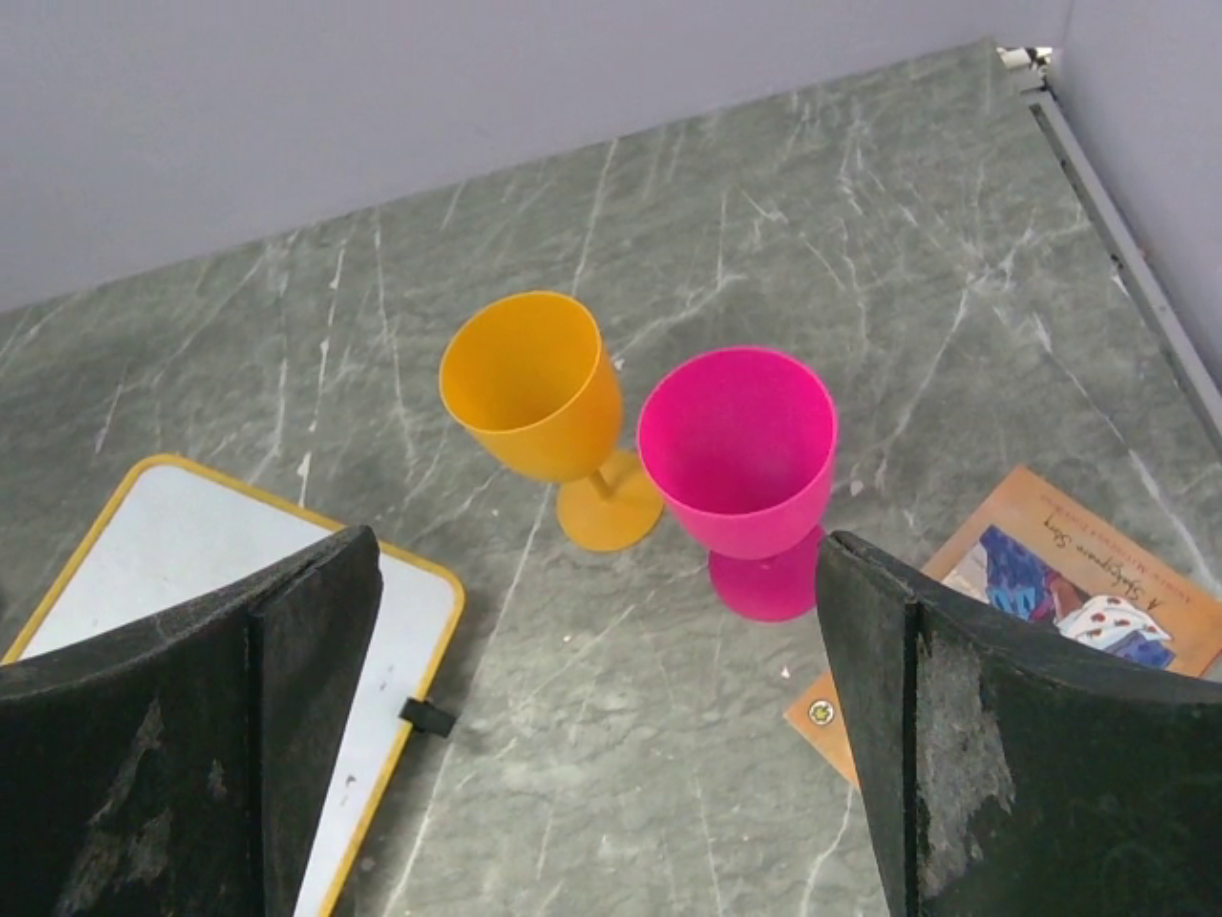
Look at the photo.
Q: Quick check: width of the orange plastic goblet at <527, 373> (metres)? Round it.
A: Approximately 0.07 metres.
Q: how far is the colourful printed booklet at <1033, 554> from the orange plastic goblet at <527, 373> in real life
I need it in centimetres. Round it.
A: Approximately 30 centimetres.
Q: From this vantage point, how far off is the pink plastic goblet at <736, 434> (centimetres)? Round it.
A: Approximately 37 centimetres.
